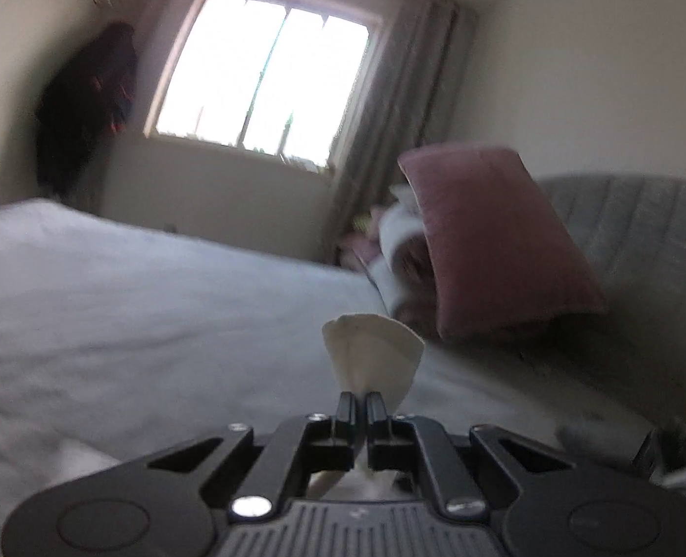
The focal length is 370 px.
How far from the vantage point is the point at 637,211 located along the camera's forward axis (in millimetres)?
771

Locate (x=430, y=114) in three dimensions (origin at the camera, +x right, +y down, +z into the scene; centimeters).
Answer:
(58.4, -113.6, 227.6)

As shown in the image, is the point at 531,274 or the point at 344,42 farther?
the point at 344,42

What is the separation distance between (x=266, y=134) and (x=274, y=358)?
2.170m

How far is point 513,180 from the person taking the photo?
0.836 meters

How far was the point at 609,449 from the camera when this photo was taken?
348 millimetres

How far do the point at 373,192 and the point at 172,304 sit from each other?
1.821 metres

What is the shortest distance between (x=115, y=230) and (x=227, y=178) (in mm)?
1209

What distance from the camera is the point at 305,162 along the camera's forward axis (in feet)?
7.733

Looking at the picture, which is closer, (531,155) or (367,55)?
(531,155)

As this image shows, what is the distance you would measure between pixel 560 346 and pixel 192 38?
2.756 metres

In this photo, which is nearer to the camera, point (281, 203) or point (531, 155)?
point (531, 155)

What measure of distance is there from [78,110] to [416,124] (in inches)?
83.67

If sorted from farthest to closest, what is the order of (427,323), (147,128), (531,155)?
(147,128)
(531,155)
(427,323)

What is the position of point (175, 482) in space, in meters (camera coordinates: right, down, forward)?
(-0.036, 0.041, 0.062)

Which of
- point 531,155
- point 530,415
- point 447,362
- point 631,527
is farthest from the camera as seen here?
point 531,155

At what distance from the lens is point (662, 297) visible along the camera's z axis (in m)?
0.610

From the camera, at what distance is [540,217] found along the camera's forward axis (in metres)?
0.753

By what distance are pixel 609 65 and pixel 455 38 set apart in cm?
150.2

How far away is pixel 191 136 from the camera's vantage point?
84.59 inches

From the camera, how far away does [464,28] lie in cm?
216.3

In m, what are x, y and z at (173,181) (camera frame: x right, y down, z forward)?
(-1.093, -0.640, 2.127)

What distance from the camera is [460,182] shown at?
84.7 centimetres
